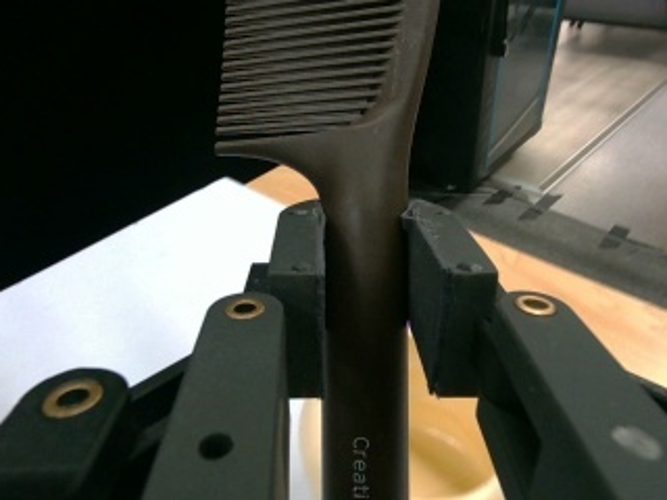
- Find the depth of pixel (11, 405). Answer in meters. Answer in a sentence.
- The camera is separated from pixel (11, 405) by 0.326 m.
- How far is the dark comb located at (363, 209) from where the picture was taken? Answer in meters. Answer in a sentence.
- Looking through the camera, the dark comb located at (363, 209) is about 0.090 m away.
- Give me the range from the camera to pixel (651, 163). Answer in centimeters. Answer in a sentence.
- From the viewpoint of this photo, pixel (651, 163) is 175.7 cm away.
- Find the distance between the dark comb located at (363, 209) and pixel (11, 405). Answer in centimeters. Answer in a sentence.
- The dark comb located at (363, 209) and pixel (11, 405) are 35.9 cm apart.
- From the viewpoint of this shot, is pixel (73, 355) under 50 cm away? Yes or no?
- yes
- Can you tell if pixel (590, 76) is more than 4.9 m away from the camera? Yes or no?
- no
